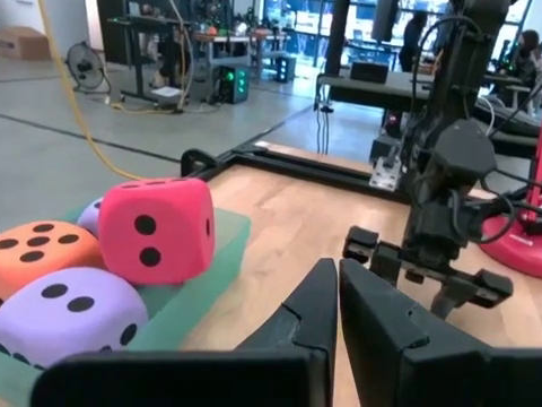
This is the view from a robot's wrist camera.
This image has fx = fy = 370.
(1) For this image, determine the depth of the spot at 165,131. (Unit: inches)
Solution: The camera is 141.2 in from the spot at 165,131.
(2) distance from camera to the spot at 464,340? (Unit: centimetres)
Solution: The camera is 5.7 cm from the spot at 464,340.
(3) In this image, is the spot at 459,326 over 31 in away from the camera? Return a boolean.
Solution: False
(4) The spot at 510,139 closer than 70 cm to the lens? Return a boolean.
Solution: False
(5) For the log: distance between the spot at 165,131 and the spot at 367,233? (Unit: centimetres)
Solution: Best guess: 345.0 cm.
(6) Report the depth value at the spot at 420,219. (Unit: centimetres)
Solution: Depth: 36.7 cm.
